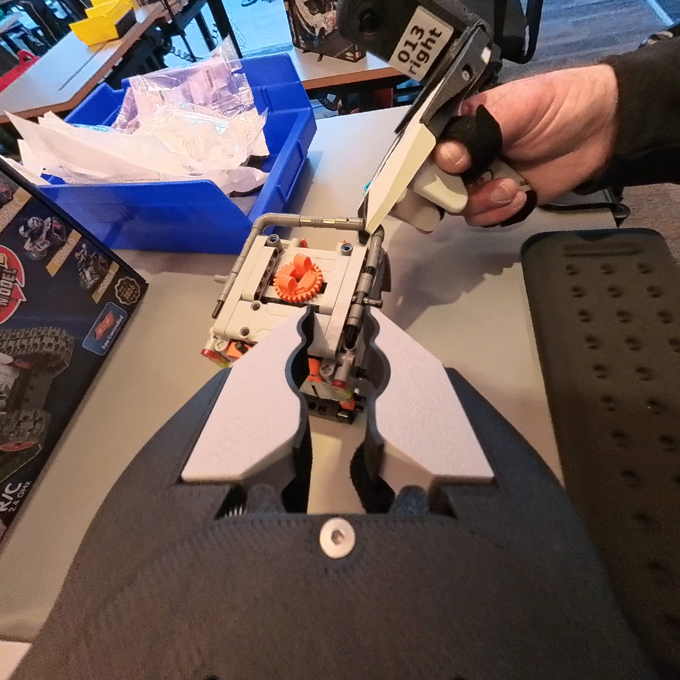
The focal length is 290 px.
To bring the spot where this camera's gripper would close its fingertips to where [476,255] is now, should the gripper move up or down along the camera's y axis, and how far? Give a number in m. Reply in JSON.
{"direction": "up", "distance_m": 0.065}

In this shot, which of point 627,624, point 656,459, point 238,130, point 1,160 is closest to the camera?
point 627,624

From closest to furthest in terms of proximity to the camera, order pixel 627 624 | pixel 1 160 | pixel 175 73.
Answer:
1. pixel 627 624
2. pixel 1 160
3. pixel 175 73

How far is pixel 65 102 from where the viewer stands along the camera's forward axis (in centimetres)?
143.3

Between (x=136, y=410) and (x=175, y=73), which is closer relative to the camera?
(x=136, y=410)

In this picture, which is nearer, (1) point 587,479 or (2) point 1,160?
(1) point 587,479

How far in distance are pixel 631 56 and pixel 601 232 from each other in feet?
0.366

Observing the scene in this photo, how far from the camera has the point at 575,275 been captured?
0.225 m

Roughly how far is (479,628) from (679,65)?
296 millimetres

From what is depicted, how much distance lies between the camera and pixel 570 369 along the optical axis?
0.197m

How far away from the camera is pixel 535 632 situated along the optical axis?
4.0cm

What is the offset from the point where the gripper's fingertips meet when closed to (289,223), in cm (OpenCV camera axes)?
(-3.3, -6.1, 3.5)

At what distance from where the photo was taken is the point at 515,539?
5.2cm

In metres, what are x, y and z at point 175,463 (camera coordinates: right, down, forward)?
(-0.038, 0.028, 0.065)

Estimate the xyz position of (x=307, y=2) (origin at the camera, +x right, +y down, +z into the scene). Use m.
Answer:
(-0.132, -1.390, 1.176)

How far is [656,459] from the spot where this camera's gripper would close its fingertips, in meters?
0.201

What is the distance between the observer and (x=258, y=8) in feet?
10.506

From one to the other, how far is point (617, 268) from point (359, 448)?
24.2 cm

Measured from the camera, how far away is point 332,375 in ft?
0.484

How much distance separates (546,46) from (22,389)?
10.725 feet

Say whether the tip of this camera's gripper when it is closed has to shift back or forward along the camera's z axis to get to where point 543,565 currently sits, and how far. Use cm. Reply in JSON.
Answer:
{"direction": "back", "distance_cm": 10.3}

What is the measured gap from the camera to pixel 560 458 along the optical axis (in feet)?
0.614

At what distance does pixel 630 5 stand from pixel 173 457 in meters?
3.824

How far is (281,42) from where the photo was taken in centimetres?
263.6

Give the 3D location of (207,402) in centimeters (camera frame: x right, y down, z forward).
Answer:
(-3.8, 1.8, 8.1)

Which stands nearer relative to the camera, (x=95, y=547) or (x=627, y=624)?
(x=95, y=547)

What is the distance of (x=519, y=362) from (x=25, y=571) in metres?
0.418
